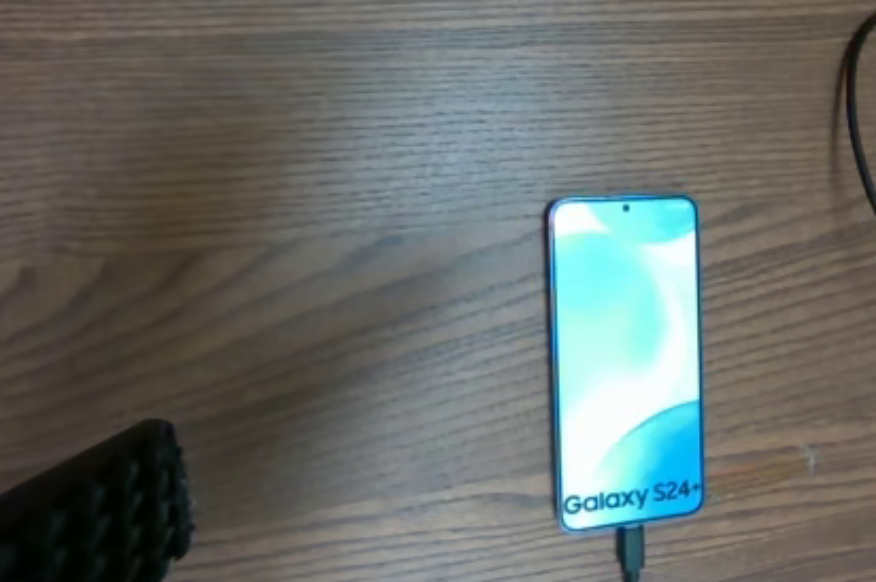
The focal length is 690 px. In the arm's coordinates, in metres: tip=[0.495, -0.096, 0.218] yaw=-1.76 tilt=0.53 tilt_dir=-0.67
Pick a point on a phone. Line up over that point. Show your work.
Phone: at (624, 236)
Spot straight below the gripper: (386, 290)
Offset right in the picture ~ 0.109 m
Offset up in the picture ~ 0.025 m
Picture right, in the arm's axes = (cos(yaw), sin(yaw)) = (cos(-1.76), sin(-1.76)) = (-0.188, -0.982)
Picture up, in the arm's axes = (-sin(yaw), cos(yaw)) = (0.982, -0.188)
Move = offset right * picture right + offset up * picture up = 0.109 * (-0.188, -0.982) + 0.025 * (0.982, -0.188) = (0.004, -0.112) m
Target = tip + move = (0.495, -0.096) + (0.004, -0.112) = (0.499, -0.208) m
Distance to move = sqrt(0.004**2 + (-0.112)**2) = 0.112 m
Already lined up (within 0.02 m)? 0.112 >= 0.02, so no
